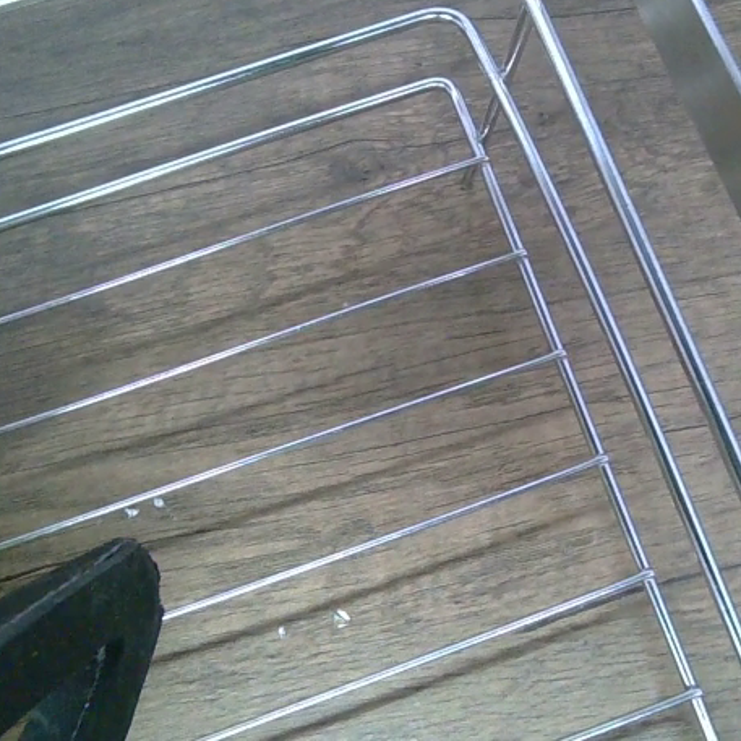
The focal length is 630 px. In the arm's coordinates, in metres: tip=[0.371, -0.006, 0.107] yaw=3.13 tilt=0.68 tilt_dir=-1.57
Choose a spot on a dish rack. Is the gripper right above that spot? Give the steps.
Dish rack: at (472, 169)
Going straight down, the gripper lands at: (455, 547)
Gap right in the image ≈ 0.006 m
Gap up in the image ≈ 0.119 m
Image right, in the arm's axes = (cos(yaw), sin(yaw)) = (cos(3.13), sin(3.13)) = (-1.000, 0.012)
Image up, in the arm's axes = (-sin(yaw), cos(yaw)) = (-0.012, -1.000)
Move = gap right · image right + gap up · image up = 0.006 · (-1.000, 0.012) + 0.119 · (-0.012, -1.000) = (-0.007, -0.119) m
Target = tip + move = (0.371, -0.006) + (-0.007, -0.119) = (0.364, -0.125) m
Distance to move = √((-0.007)² + (-0.119)²) = 0.119 m
Lined up (within 0.02 m)? 0.119 ≥ 0.02, so no
